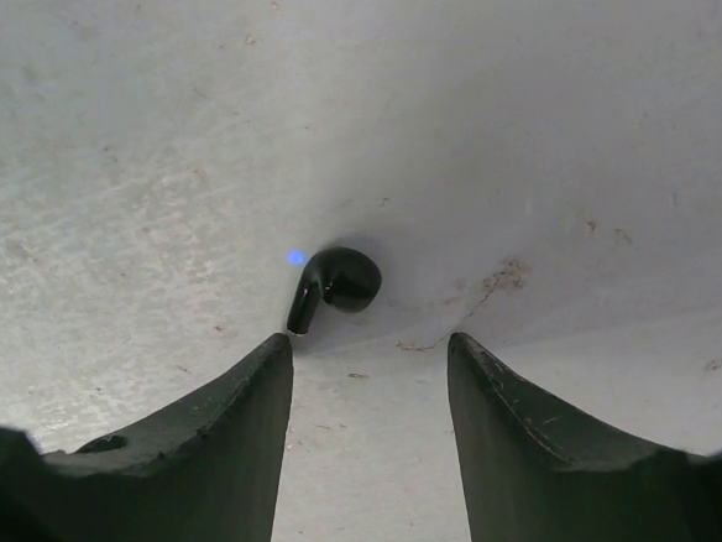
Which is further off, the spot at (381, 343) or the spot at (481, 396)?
The spot at (381, 343)

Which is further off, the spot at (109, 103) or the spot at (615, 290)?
The spot at (615, 290)

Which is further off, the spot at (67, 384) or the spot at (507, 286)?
The spot at (67, 384)

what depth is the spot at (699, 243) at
5.2 inches

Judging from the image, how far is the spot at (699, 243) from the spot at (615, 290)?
0.9 inches

